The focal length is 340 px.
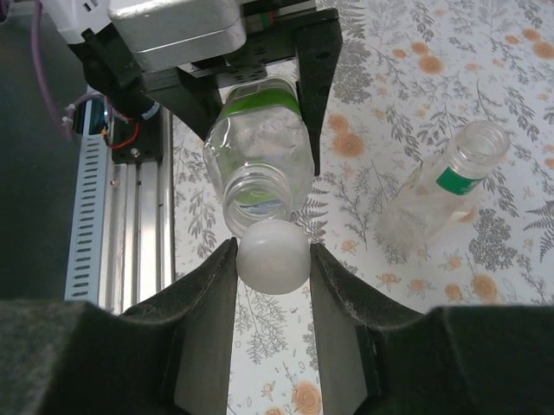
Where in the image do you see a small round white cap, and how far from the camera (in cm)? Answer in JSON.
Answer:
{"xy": [272, 256], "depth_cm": 13.7}

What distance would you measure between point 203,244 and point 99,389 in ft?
1.323

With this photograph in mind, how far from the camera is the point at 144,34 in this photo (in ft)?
0.376

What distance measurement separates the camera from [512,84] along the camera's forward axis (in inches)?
21.46

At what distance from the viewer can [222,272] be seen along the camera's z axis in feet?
0.354

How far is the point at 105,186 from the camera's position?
47.3 centimetres

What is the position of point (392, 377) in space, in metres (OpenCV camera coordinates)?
(0.018, 0.027, 0.053)

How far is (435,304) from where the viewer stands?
1.318ft

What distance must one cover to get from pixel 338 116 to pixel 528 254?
31.4 cm

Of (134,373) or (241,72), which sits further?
(241,72)

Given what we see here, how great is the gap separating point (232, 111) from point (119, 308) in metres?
0.321

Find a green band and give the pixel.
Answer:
(445, 187)

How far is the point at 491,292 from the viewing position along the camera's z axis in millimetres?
407

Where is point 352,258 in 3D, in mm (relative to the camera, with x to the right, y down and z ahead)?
(93, 66, 426)

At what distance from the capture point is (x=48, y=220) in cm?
45.2

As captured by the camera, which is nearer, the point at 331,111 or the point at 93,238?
the point at 93,238

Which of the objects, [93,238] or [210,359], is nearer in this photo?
[210,359]

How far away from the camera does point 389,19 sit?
0.612 metres

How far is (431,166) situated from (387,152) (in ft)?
0.619
